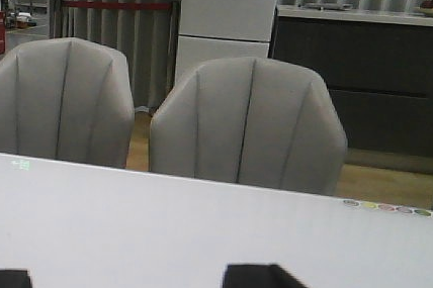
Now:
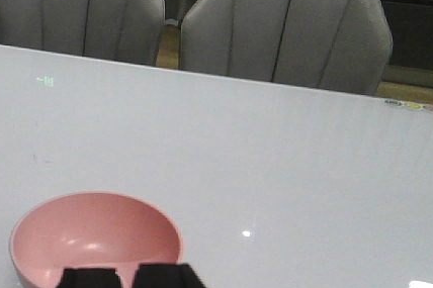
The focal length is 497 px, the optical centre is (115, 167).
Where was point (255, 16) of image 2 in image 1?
[218, 115]
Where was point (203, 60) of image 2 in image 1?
[172, 156]
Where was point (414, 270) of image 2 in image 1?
out of view
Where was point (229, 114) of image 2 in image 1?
[197, 218]
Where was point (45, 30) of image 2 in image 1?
[19, 128]
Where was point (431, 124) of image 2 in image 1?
[387, 225]
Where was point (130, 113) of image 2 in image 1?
[101, 220]
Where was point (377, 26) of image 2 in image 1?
[331, 126]
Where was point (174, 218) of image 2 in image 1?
out of view
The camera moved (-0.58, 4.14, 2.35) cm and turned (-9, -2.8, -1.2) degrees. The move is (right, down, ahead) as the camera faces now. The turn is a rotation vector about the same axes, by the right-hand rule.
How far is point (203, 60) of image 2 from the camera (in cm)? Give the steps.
In image 1: (172, 156)
Lens distortion: small
Without the rotation = (172, 156) rotated by (9, 2.8, 1.2) degrees = (199, 78)
Disparity in y = 78 − 60 = 18 px
Pixels from centre = 78 − 167 = -89 px
Depth = (focal length × move down − pixels from centre × move ahead) / disparity = (497 × 4.14 − (-89) × 2.35) / 18 = (2057.58 − (-209.15)) / 18 = 2266.73 / 18 = 125.9 cm
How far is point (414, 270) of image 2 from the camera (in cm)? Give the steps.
In image 1: out of view, so can't triangulate
Depth ≈ 46.9 cm
